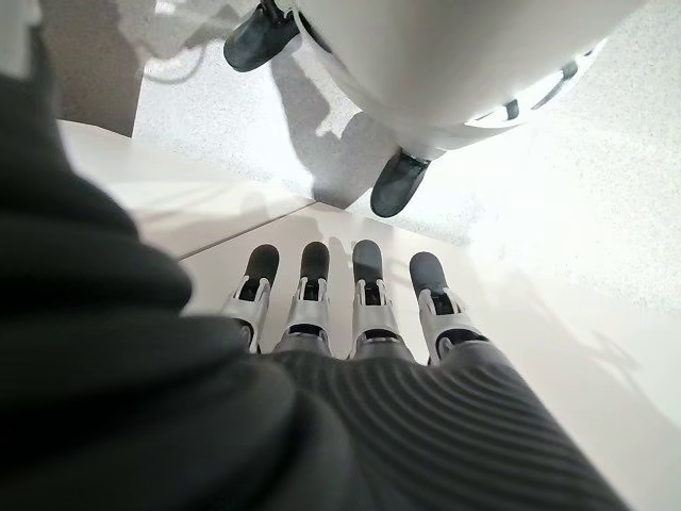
Less than 0.3m between the lens and the spot at pixel column 173, row 38?
Answer:
No.
What distance is the spot at pixel column 646, row 187 from the camera at? Roughly is fine.
Answer:
Approximately 0.51m.
From the viewpoint of this shot, is the spot at pixel column 230, row 91 under 1m away?
Answer:
Yes.
Is the spot at pixel column 508, row 176 at less than 0.7m from the camera?
Answer:
Yes.
Determine the distance from the spot at pixel column 173, row 38 to the spot at pixel column 651, row 219. Roughly is fine.
Answer:
Approximately 0.79m.
